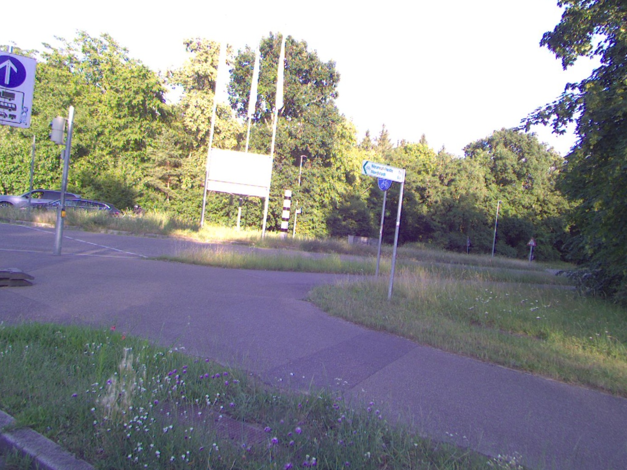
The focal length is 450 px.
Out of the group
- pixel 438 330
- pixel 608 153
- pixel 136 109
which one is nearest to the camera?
pixel 438 330

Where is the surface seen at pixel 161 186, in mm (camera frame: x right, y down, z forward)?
(-14647, -4530, 43792)

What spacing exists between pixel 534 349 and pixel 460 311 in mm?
2039

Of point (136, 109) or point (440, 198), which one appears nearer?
point (136, 109)

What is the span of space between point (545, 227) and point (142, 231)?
68.8 metres

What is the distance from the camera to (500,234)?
69951mm

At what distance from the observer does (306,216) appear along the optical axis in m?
48.7

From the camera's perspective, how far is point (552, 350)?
6.21m

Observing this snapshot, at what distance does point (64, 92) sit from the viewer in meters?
51.0

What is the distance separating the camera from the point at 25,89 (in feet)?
19.7

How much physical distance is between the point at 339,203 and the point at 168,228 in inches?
1395

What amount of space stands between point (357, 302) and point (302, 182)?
41302 mm

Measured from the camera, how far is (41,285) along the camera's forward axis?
7.31 metres

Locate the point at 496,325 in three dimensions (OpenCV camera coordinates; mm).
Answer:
(3185, 1518, 7751)

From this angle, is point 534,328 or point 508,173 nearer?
point 534,328

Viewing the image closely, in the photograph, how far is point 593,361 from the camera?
584 centimetres

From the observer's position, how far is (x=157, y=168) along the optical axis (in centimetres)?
4511

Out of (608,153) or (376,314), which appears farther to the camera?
(608,153)

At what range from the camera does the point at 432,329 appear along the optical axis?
22.1 ft

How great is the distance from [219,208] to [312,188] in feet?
33.2

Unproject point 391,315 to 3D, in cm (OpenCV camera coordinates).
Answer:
(131, 130, 752)

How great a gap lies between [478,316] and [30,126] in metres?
7.58

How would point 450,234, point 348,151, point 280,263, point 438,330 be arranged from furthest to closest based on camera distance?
point 450,234 > point 348,151 > point 280,263 > point 438,330
